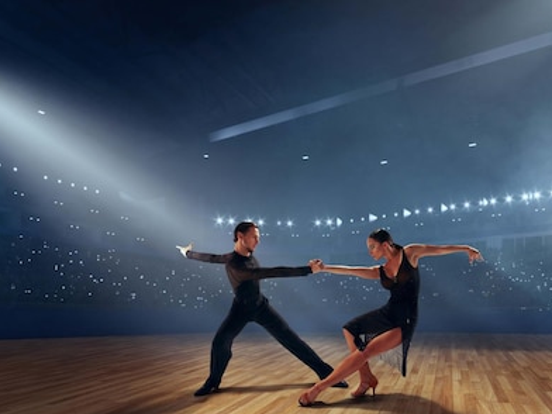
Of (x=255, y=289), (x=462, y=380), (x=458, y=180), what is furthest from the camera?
(x=458, y=180)

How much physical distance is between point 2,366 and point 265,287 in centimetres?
1203

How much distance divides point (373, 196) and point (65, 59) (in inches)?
462

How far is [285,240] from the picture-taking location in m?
20.2

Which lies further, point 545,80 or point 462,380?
point 545,80

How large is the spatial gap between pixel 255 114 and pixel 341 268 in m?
7.54

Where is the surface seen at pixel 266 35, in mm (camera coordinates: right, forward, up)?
(-146, 8067, 2735)

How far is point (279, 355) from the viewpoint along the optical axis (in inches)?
323

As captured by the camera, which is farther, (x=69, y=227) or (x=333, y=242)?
(x=333, y=242)

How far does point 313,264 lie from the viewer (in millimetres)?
3692

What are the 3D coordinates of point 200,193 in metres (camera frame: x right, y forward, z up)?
(-2.57, 17.22, 0.46)

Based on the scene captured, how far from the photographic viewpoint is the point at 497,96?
33.9ft

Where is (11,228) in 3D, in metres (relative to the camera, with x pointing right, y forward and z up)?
(-6.39, 12.23, -0.53)

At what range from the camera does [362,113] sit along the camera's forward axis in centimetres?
1123

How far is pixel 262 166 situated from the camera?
15.0 metres

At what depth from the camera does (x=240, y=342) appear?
37.4ft

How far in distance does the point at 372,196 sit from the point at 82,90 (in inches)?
429

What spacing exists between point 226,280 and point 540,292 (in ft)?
33.0

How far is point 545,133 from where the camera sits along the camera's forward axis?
12.5 meters

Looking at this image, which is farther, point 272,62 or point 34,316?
point 34,316

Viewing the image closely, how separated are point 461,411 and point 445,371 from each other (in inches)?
105

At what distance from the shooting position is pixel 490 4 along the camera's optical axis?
23.3 feet

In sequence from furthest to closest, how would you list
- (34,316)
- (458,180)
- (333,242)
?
(333,242)
(458,180)
(34,316)
